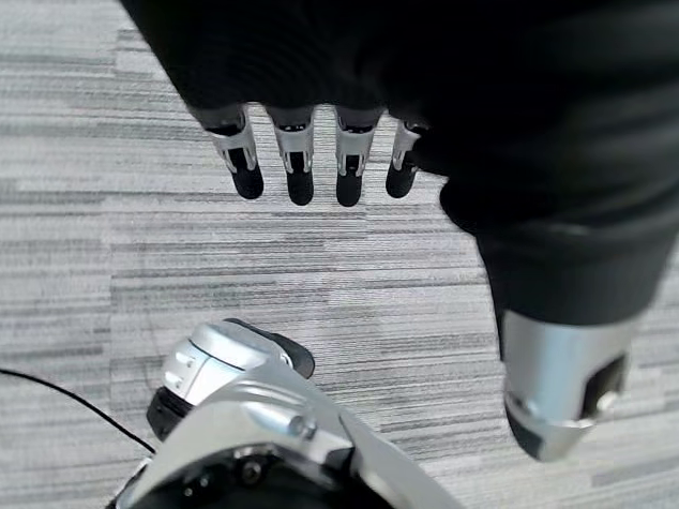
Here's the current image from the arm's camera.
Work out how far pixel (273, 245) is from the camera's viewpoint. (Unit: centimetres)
approx. 60.3cm
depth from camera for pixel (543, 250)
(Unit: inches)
approx. 2.2in
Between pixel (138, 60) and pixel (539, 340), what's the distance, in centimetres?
approx. 76.0cm
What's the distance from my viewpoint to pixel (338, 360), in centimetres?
approx. 59.4cm
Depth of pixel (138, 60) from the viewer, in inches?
approx. 24.2in
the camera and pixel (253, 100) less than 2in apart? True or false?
false
